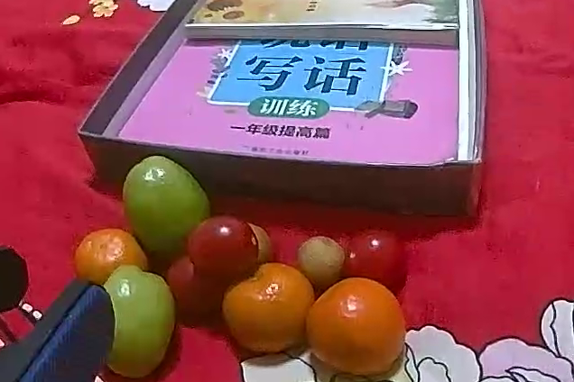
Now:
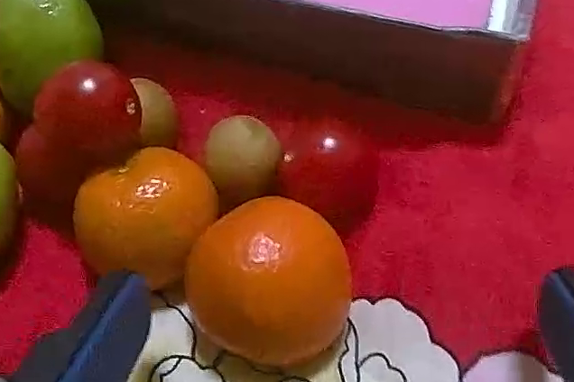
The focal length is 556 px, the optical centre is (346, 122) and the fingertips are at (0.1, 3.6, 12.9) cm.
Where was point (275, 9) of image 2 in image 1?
[321, 169]
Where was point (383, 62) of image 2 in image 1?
[396, 191]
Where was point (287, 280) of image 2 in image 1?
[371, 319]
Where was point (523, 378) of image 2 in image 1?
[514, 352]
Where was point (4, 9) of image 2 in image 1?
[137, 188]
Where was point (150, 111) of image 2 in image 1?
[256, 242]
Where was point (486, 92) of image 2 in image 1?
[463, 197]
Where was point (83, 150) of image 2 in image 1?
[226, 271]
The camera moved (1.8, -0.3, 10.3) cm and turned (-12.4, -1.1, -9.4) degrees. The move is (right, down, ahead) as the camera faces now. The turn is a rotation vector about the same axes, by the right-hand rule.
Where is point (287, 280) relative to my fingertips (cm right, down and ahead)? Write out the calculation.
Match in image 1: (371, 319)
Lens distortion: too large to triangulate
Depth ~ 11.9 cm
Right of the camera = (x - centre x) * depth / focal length = (287 - 346) * 11.9 / 556 = -1.3 cm
Down from the camera = (y - centre y) * depth / focal length = (280 - 122) * 11.9 / 556 = 3.4 cm
From the fingertips = (right, down, depth) - fingertips = (-1.3, 3.4, 11.9) - (0.1, 3.6, 12.9) = (-1.4, -0.2, -1.0) cm
If I closed now, would that point be between the fingertips? yes
